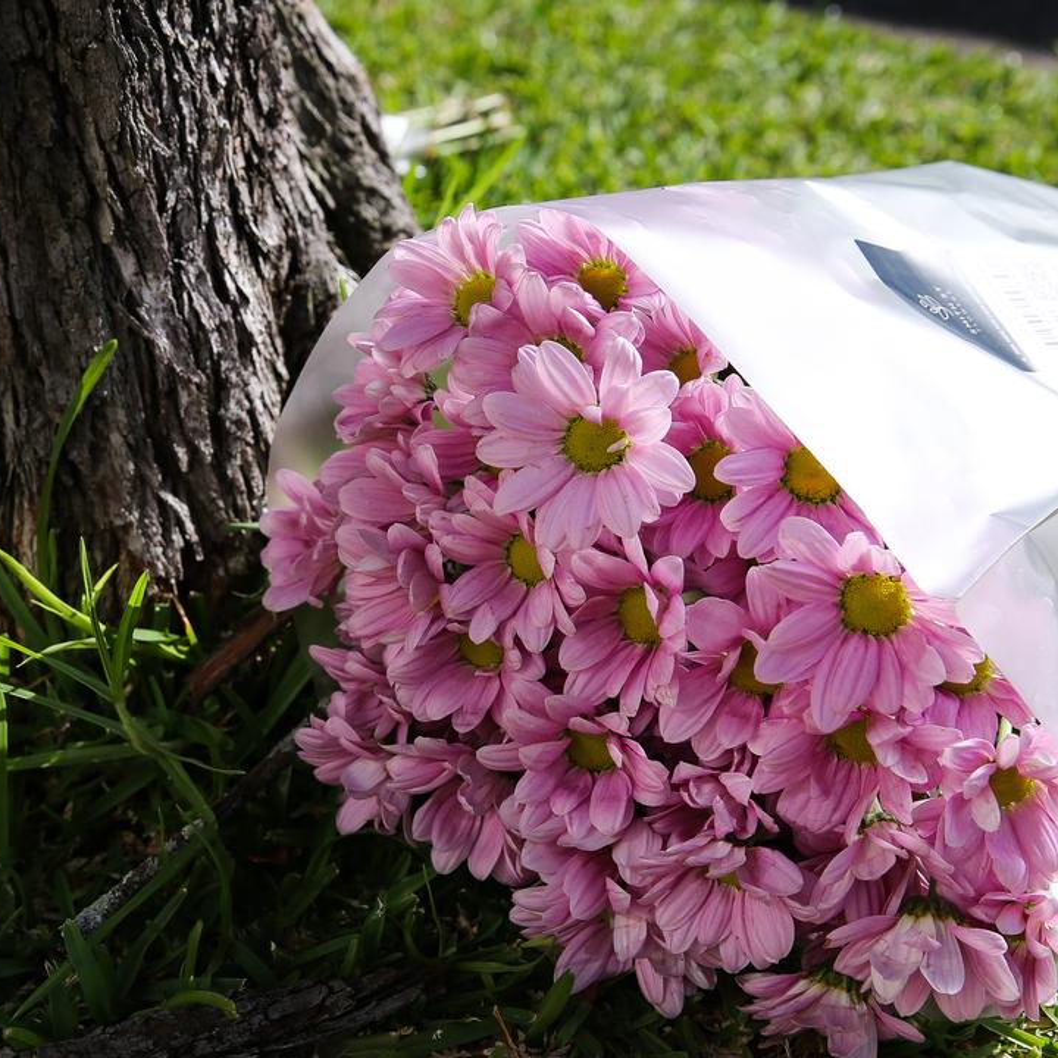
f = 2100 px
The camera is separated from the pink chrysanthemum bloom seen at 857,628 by 0.55 m.
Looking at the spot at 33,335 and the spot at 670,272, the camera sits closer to the spot at 670,272.
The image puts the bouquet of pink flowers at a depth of 0.57 m.
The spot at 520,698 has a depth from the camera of 0.59 m.
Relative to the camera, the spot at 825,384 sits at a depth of 0.57 m.
